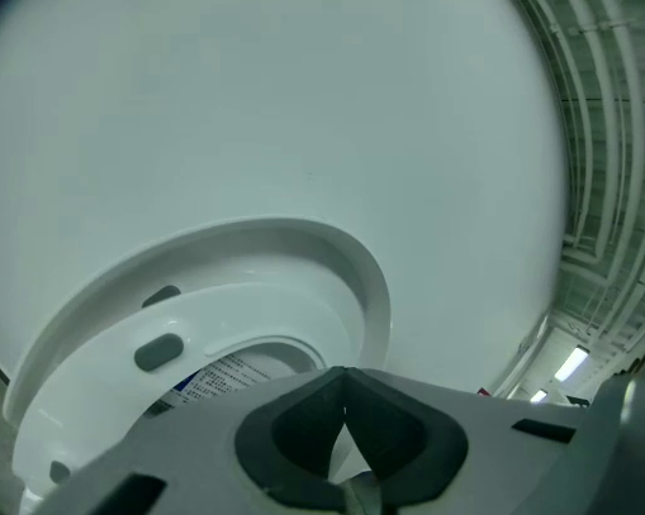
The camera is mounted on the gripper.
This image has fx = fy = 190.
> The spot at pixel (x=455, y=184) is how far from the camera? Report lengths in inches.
Depth: 12.1 inches.
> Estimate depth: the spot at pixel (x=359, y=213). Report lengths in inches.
Roughly 9.8 inches.
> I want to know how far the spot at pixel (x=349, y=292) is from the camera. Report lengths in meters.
The camera is 0.262 meters from the spot at pixel (x=349, y=292).
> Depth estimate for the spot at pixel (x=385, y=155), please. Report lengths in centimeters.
Close to 24.3 centimeters.
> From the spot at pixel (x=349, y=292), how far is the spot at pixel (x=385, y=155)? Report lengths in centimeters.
Approximately 20.2 centimeters.
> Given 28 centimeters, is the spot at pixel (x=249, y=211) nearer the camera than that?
yep
